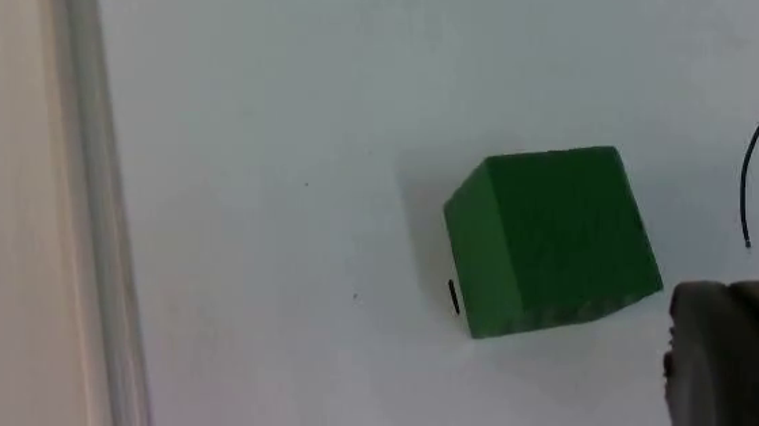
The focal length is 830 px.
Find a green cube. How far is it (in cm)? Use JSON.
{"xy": [551, 238], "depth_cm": 26.7}
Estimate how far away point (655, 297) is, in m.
0.325
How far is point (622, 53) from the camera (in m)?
0.378
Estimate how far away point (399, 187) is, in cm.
32.2
